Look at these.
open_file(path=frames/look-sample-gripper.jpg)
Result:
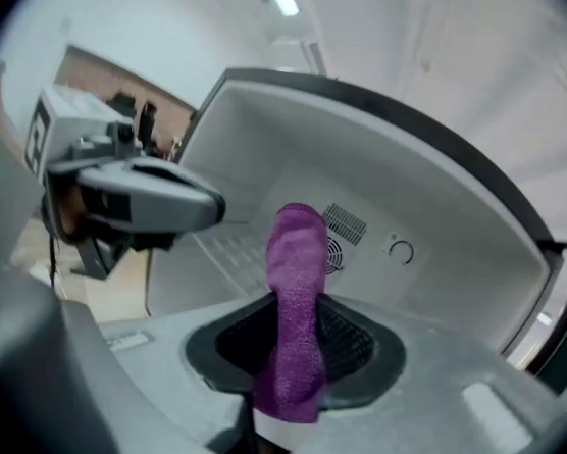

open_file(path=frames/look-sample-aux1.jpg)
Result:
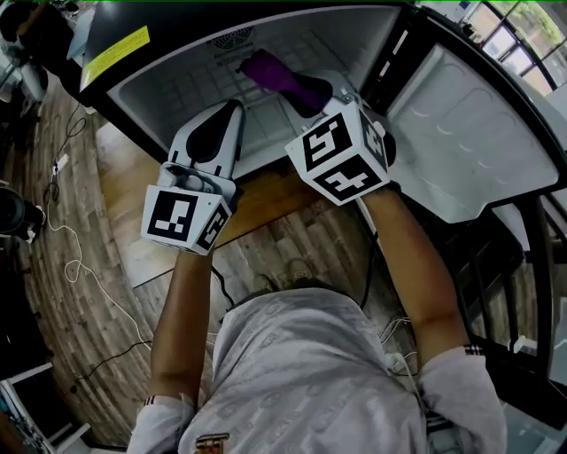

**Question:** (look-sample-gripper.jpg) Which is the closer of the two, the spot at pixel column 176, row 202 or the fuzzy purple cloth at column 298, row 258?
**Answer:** spot at pixel column 176, row 202

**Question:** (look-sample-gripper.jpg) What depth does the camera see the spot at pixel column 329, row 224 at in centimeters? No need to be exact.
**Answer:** 30

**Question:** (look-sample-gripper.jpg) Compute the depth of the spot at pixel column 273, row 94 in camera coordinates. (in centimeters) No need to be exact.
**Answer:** 11

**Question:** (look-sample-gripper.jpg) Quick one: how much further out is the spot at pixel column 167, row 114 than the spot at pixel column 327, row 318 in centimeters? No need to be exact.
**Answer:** 190

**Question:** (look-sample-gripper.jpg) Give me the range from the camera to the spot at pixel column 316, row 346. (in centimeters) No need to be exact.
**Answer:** 9

